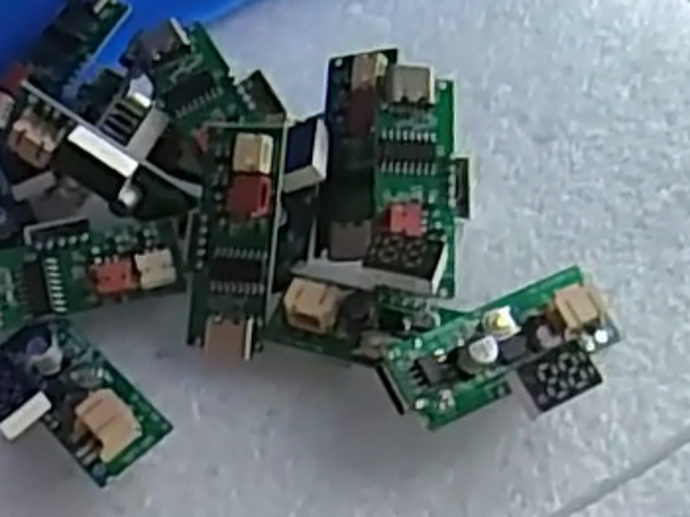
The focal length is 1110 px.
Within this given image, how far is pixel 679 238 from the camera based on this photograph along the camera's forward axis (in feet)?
0.632

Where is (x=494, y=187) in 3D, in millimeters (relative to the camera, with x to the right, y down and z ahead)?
(28, -13, 208)

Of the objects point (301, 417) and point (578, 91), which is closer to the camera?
point (301, 417)

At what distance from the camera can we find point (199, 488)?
0.558 feet

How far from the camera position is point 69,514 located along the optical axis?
171 mm

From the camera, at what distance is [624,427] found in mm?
167

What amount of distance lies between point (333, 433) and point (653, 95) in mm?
97

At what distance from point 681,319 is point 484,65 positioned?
0.078 m

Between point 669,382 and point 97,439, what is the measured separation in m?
0.087

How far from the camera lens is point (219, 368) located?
18.5 cm

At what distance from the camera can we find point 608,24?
0.239 metres

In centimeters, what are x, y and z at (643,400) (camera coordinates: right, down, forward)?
(4.5, 2.2, 17.0)

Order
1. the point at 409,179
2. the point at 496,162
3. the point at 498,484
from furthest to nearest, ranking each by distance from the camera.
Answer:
the point at 496,162 > the point at 409,179 > the point at 498,484

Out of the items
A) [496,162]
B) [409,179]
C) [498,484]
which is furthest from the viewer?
[496,162]

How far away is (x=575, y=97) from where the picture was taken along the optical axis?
22.3 cm

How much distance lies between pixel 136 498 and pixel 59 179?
6.9cm

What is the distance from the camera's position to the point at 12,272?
19.1 cm

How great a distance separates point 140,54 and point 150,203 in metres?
0.032

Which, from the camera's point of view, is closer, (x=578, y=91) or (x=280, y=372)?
(x=280, y=372)

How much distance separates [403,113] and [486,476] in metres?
0.063

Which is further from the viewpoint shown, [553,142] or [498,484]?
[553,142]

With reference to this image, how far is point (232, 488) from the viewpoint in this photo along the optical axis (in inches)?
6.69

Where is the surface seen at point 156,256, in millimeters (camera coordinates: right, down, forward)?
(-33, 0, 192)
